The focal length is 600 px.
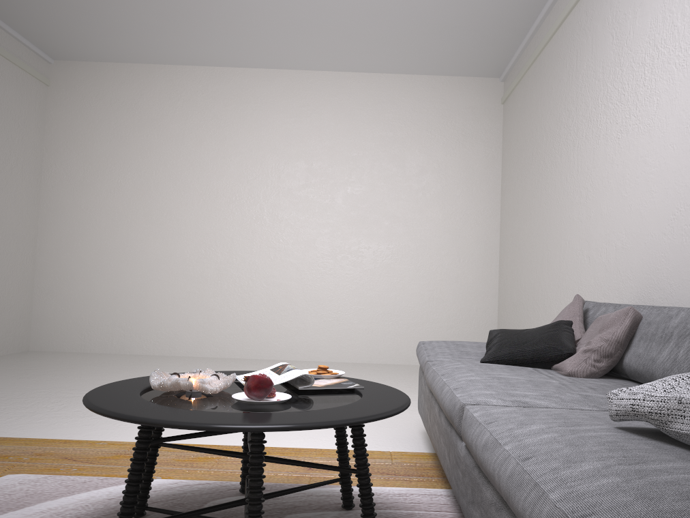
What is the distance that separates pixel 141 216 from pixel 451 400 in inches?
215

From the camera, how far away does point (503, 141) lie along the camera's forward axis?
6589 millimetres

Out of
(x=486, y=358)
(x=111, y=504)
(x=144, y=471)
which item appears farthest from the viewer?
(x=486, y=358)

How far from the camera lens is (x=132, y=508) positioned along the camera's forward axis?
1581 millimetres

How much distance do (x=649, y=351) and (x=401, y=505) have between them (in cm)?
108

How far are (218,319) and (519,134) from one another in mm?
3702

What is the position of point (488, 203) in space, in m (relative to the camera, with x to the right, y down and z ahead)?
(1.59, -0.62, 6.62)

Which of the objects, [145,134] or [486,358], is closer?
[486,358]

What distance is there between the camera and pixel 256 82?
6.78m

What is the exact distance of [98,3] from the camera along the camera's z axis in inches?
213

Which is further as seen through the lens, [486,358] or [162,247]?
[162,247]

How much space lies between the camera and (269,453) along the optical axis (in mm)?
2784

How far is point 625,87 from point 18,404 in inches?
161

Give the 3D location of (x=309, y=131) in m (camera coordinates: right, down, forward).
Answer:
(-0.39, -1.42, 6.73)

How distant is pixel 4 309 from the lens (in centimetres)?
620

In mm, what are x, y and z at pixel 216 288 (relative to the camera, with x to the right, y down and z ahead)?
(-1402, 321, 6663)

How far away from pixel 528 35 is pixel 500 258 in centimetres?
228

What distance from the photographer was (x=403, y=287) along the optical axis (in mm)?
6598

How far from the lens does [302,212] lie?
6.68 m

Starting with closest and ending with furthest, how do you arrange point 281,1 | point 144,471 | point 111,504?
point 144,471 < point 111,504 < point 281,1

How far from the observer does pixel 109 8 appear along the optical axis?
18.0 ft

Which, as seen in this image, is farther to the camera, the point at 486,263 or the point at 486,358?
the point at 486,263

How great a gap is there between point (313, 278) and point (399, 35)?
2.65 metres
